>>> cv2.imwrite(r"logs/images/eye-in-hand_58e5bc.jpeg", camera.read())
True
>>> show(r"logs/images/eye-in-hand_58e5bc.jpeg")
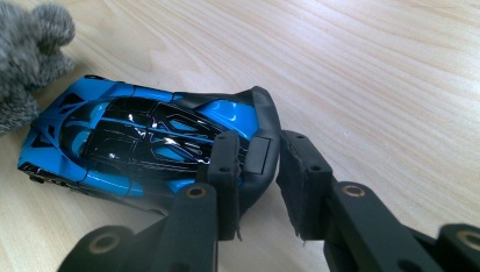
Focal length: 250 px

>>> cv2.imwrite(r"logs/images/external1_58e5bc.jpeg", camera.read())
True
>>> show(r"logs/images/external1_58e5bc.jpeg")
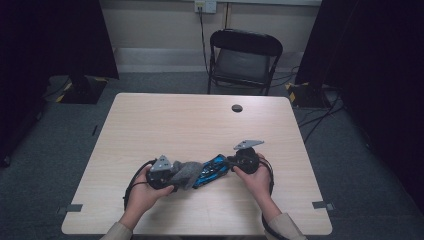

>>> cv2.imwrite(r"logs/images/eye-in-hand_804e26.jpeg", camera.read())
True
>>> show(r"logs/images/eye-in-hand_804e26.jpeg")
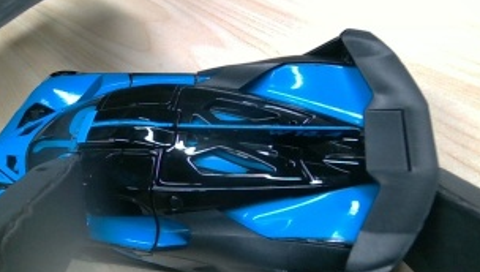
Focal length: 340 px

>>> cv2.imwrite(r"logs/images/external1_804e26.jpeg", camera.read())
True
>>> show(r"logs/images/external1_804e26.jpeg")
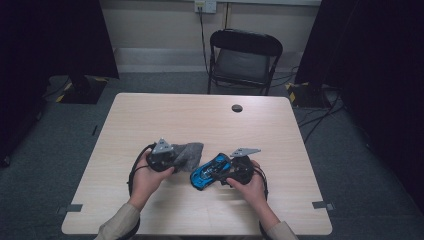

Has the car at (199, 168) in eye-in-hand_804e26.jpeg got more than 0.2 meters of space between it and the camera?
no
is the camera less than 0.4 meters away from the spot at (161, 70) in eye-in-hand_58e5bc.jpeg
yes
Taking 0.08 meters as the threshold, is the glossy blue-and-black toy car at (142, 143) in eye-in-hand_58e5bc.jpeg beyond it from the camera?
yes
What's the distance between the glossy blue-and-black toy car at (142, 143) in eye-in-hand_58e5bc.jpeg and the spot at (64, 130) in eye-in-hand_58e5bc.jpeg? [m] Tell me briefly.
Approximately 0.044 meters.
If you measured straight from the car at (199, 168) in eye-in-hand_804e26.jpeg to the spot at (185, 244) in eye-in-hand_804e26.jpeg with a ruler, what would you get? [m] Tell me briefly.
Approximately 0.022 meters.
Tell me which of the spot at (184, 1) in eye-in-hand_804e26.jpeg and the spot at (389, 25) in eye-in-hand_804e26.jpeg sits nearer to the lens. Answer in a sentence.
It's the spot at (389, 25) in eye-in-hand_804e26.jpeg.
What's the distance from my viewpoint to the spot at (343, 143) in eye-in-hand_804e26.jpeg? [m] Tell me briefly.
Maybe 0.077 meters.
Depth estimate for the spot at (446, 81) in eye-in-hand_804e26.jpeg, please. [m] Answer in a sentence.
That's 0.131 meters.
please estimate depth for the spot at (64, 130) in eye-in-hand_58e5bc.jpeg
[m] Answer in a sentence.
It's 0.115 meters away.
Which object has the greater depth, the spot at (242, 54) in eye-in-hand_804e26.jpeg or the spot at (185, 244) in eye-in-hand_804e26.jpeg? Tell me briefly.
The spot at (242, 54) in eye-in-hand_804e26.jpeg, by depth.
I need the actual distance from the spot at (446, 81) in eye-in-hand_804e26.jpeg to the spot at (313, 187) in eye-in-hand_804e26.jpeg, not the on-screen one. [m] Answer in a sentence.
I'd say 0.086 meters.
